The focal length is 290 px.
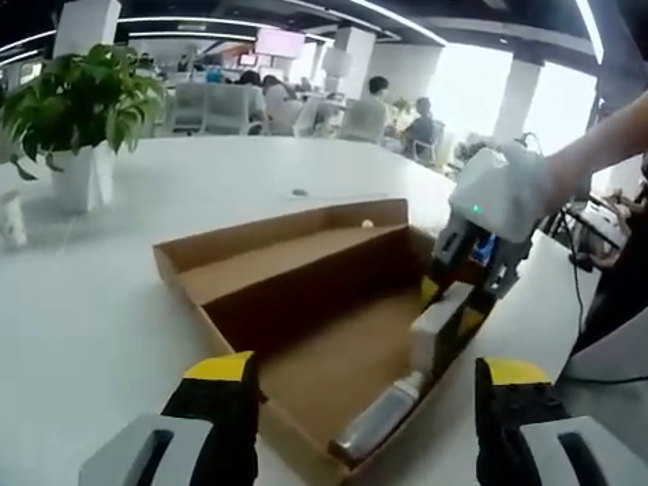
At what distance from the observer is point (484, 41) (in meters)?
3.688

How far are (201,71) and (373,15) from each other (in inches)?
137.73

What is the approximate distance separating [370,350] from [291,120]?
8.692 ft

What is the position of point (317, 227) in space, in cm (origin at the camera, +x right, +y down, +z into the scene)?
(-1.1, -2.6, 47.2)

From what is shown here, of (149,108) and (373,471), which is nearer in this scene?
(373,471)

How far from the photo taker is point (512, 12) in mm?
2473

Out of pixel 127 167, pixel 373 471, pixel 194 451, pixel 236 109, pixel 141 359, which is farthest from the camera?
pixel 236 109

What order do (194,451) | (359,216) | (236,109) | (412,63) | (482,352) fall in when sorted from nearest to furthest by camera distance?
(194,451), (482,352), (359,216), (236,109), (412,63)

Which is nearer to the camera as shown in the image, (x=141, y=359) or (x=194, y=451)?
(x=194, y=451)

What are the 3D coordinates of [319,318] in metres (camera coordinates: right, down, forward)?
(-0.006, 0.085, 0.320)

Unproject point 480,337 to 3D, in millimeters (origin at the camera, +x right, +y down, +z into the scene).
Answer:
(202, 127, 325)

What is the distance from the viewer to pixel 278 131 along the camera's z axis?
260.6 centimetres

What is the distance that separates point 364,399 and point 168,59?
22.716ft

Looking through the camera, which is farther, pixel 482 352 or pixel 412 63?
pixel 412 63

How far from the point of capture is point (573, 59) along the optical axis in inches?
98.02

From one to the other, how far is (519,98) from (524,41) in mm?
1131

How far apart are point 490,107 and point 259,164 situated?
194.74 inches

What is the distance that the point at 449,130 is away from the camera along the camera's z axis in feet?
15.177

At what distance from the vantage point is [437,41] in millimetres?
4374

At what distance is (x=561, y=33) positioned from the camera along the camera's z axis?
6.599ft

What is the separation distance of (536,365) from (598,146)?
283mm

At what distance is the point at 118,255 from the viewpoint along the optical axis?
34.3 centimetres

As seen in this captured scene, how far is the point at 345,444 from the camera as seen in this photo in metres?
0.177
